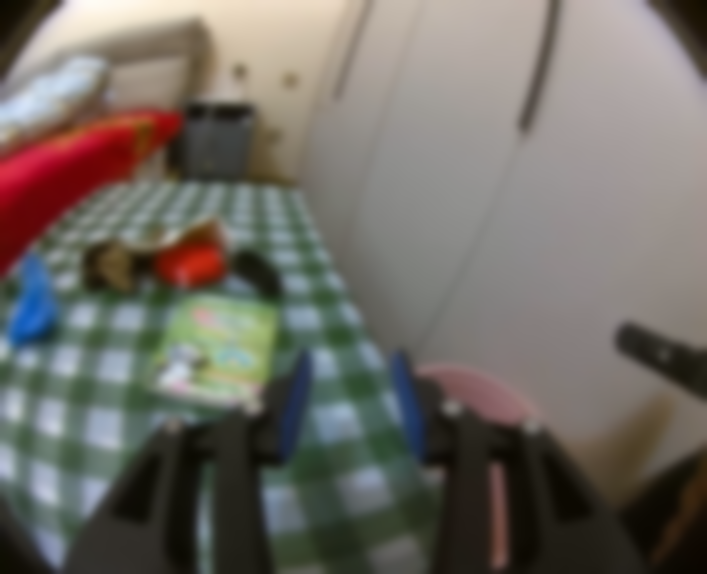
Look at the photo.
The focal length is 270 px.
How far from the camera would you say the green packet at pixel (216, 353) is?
19.5 centimetres
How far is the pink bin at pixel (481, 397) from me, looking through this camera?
31.5 centimetres
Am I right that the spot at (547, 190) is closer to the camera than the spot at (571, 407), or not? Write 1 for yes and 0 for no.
0
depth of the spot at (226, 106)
93.1 centimetres
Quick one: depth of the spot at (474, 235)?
38.6 centimetres
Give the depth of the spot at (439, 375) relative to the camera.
30.9 centimetres
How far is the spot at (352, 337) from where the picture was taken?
26.3 centimetres
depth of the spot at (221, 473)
4.8 centimetres
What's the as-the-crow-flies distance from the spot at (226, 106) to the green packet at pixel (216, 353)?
123.9 centimetres
